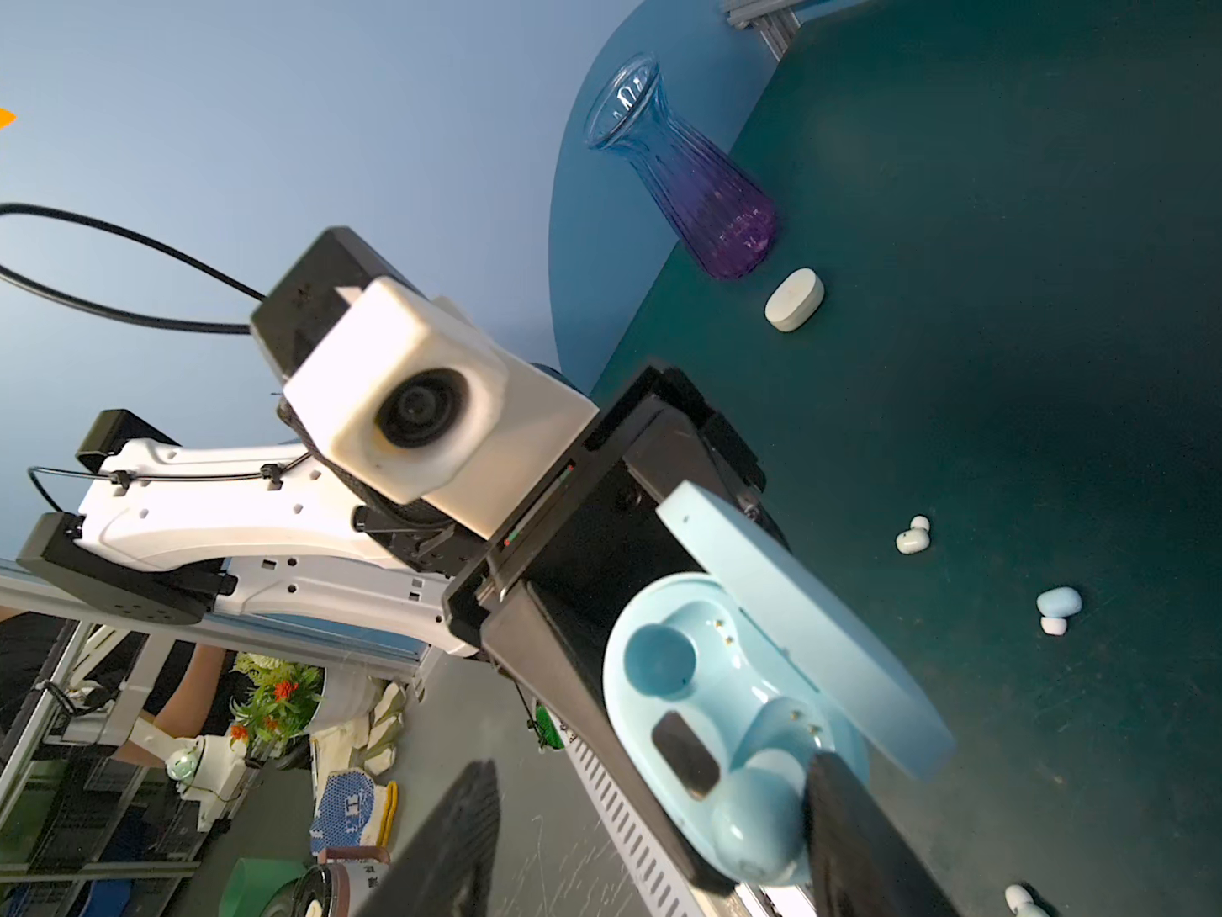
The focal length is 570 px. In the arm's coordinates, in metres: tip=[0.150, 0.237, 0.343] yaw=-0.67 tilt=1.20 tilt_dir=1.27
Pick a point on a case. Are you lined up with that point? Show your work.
Case: pixel (659, 664)
Going straight down, the gripper lands at: (699, 805)
Gap right in the picture ≈ -0.005 m
Gap up in the picture ≈ 0.024 m
Picture right, in the arm's axes = (cos(yaw), sin(yaw)) = (cos(-0.67), sin(-0.67)) = (0.784, -0.621)
Picture up, in the arm's axes = (-sin(yaw), cos(yaw)) = (0.621, 0.784)
Move = gap right · picture right + gap up · picture up = -0.005 · (0.784, -0.621) + 0.024 · (0.621, 0.784) = (0.011, 0.022) m
New position = tip + move = (0.150, 0.237) + (0.011, 0.022) = (0.161, 0.259) m
Length of the move = √(0.011² + 0.022²) = 0.025 m
Lined up (within 0.02 m)? 0.025 ≥ 0.02, so no
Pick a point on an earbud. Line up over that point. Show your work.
Earbud: pixel (759, 829)
Going straight down, the gripper lands at: (699, 805)
Gap right in the picture ≈ 0.012 m
Gap up in the picture ≈ -0.004 m
Picture right, in the arm's axes = (cos(yaw), sin(yaw)) = (cos(-0.67), sin(-0.67)) = (0.784, -0.621)
Picture up, in the arm's axes = (-sin(yaw), cos(yaw)) = (0.621, 0.784)
Move = gap right · picture right + gap up · picture up = 0.012 · (0.784, -0.621) + (-0.004) · (0.621, 0.784) = (0.007, -0.011) m
New position = tip + move = (0.150, 0.237) + (0.007, -0.011) = (0.157, 0.226) m
Length of the move = √(0.007² + (-0.011)²) = 0.013 m
Lined up before moving (within 0.02 m)? 0.013 < 0.02, so yes
